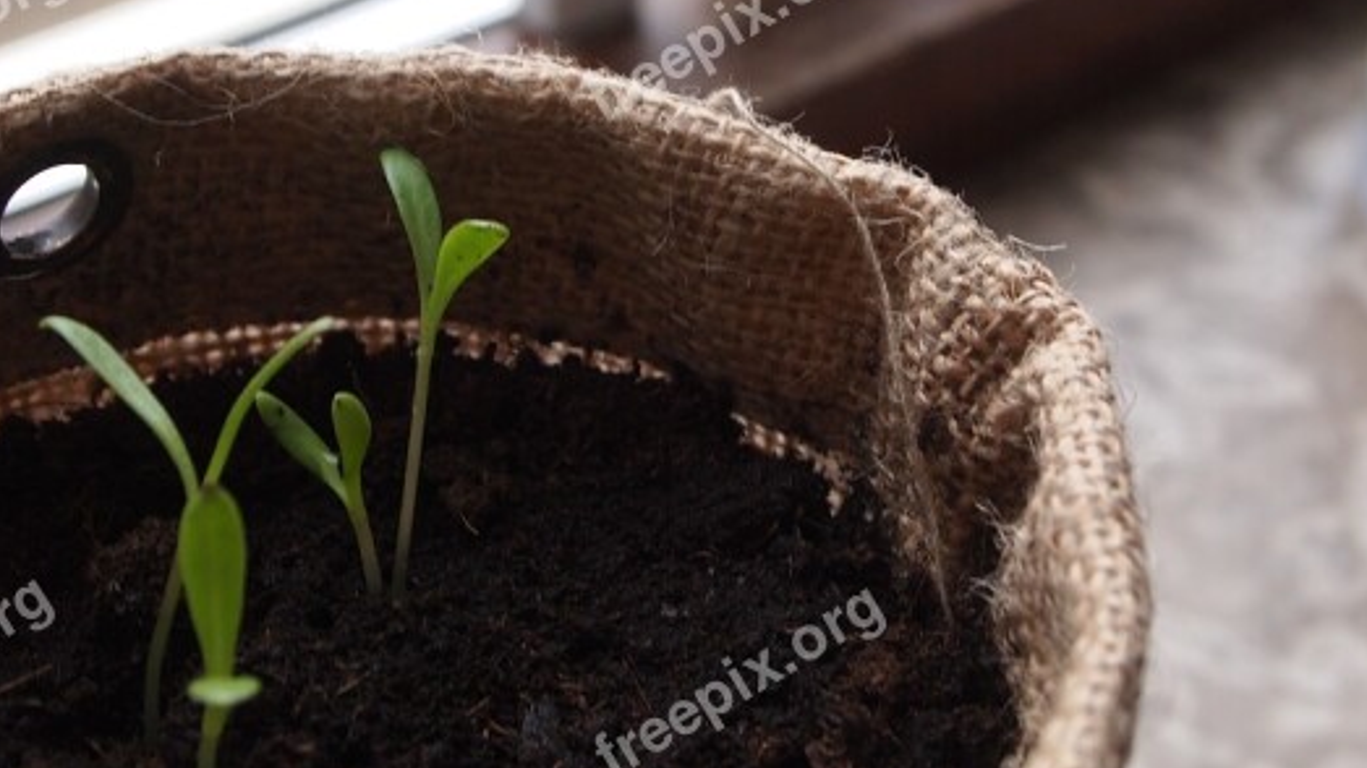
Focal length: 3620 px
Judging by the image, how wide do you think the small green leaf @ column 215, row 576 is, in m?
The estimated width of the small green leaf @ column 215, row 576 is 0.006 m.
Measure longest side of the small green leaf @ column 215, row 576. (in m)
Taking its longest dimension, the small green leaf @ column 215, row 576 measures about 0.020 m.
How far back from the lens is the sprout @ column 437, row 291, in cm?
Relative to the camera, the sprout @ column 437, row 291 sits at a depth of 40.9 cm.
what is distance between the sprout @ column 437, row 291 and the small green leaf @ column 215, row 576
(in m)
The sprout @ column 437, row 291 and the small green leaf @ column 215, row 576 are 0.051 m apart.
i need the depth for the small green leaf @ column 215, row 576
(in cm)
Along the camera's viewing axis, the small green leaf @ column 215, row 576 is 37.0 cm out.
